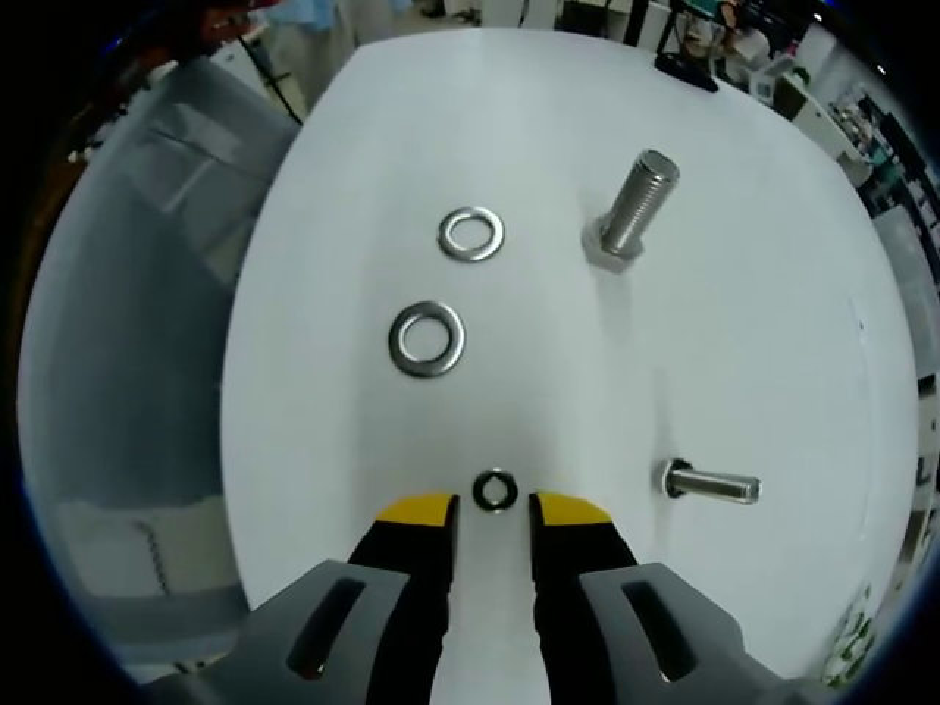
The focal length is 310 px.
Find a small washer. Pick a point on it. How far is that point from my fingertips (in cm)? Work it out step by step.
Where the fingertips would meet: at (490, 501), depth: about 12.5 cm
Small washer: at (481, 213), depth: about 15.4 cm
Ahead = object depth - fingertip depth = 15.4 - 12.5 = 2.9 cm
Right of the fingertips: about -0.4 cm
Down from the fingertips: about -13.9 cm
Distance = sqrt(ahead^2 + right^2 + down^2) = sqrt(2.9^2 + (-0.4)^2 + (-13.9)^2) = 14.2 cm
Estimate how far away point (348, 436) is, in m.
0.129
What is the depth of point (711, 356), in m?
0.134
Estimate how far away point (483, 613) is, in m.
0.108
